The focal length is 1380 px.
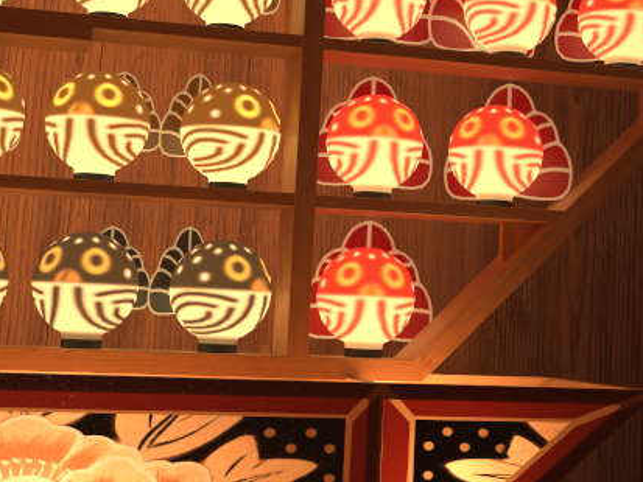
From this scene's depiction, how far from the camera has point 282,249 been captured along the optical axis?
6.38ft

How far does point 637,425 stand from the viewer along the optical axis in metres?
2.65

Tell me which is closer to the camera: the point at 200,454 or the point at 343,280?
the point at 200,454

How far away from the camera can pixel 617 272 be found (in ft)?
8.72

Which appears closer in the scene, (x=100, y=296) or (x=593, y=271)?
(x=100, y=296)

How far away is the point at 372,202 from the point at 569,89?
0.89 meters

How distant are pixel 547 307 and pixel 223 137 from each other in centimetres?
99

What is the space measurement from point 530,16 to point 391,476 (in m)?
0.69

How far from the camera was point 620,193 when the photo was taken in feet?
8.75

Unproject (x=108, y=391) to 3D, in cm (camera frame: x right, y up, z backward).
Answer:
(-25, -18, -170)

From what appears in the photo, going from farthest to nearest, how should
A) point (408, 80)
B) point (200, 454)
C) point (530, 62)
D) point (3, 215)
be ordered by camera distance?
1. point (408, 80)
2. point (3, 215)
3. point (530, 62)
4. point (200, 454)

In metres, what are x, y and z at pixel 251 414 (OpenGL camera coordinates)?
(-0.08, -0.21, -1.73)

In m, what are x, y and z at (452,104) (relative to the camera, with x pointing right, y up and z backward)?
(0.25, 0.26, -2.60)

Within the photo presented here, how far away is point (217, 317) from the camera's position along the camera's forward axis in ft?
6.09

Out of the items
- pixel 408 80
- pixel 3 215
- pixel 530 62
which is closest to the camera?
pixel 530 62

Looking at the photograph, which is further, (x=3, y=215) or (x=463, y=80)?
(x=463, y=80)

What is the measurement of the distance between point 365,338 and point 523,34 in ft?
1.63

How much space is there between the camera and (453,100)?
8.53 feet

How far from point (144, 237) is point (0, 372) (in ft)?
2.63

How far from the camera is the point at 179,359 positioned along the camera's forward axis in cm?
184

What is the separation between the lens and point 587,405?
1831 mm

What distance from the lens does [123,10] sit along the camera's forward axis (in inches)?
74.1

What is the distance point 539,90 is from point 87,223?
89cm
